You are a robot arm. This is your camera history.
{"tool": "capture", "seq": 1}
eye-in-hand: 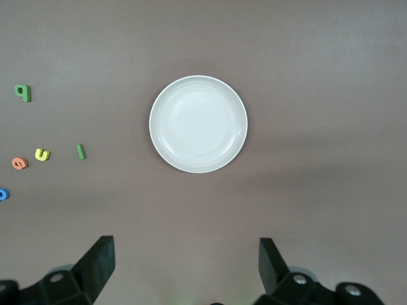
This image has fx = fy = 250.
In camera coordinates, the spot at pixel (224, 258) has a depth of 59.9cm.
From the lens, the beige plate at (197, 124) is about 51.7cm away.
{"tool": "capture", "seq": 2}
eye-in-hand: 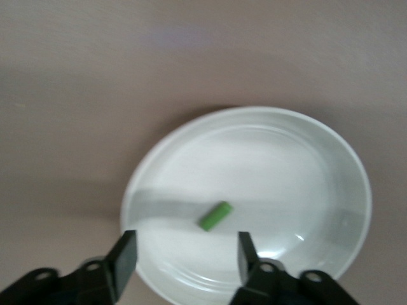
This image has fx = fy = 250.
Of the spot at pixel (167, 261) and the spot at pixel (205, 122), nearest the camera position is the spot at pixel (205, 122).
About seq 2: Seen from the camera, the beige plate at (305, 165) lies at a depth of 19.9cm.
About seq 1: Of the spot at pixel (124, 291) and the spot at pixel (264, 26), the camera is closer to the spot at pixel (264, 26).
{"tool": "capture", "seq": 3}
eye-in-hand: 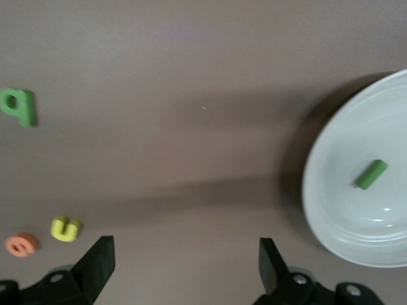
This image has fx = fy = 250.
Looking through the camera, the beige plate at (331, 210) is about 24.6cm away.
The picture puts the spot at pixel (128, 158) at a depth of 23.7cm.
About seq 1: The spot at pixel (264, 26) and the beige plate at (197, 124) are 23.3cm apart.
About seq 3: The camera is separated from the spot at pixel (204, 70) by 21.3cm.
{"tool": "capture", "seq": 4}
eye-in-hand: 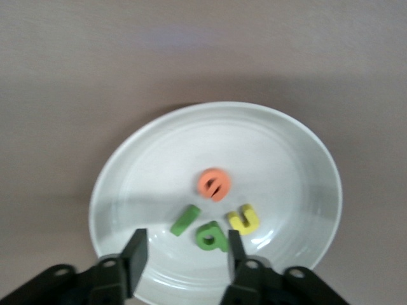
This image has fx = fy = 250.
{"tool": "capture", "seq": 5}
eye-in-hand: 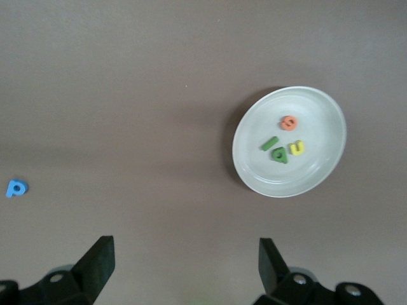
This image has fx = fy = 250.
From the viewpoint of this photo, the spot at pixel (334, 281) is 57.3cm away.
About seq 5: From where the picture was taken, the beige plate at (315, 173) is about 45.3cm away.
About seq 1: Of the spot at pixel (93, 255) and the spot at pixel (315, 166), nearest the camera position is the spot at pixel (93, 255).
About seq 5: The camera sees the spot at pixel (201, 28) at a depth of 36.0cm.
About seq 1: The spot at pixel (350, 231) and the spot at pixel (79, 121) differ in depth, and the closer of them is the spot at pixel (79, 121).
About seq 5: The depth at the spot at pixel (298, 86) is 37.9cm.
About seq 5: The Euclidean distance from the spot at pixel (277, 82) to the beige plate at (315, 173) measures 18.3cm.
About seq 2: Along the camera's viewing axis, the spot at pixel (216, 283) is 23.4cm out.
